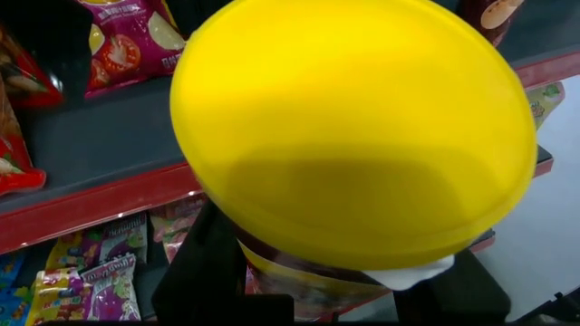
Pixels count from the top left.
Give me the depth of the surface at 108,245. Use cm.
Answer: The surface at 108,245 has a depth from the camera of 70.1 centimeters.
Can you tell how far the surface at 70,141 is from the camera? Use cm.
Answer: Seen from the camera, the surface at 70,141 lies at a depth of 34.1 centimeters.
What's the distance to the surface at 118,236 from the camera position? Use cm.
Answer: In camera coordinates, the surface at 118,236 has a depth of 71.6 centimeters.
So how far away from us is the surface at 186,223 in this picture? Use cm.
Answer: The scene depth at the surface at 186,223 is 69.9 centimeters.
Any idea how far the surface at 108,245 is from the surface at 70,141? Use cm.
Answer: As the crow flies, the surface at 108,245 to the surface at 70,141 is 45.8 centimeters.
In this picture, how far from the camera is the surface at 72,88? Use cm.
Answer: The camera is separated from the surface at 72,88 by 41.1 centimeters.
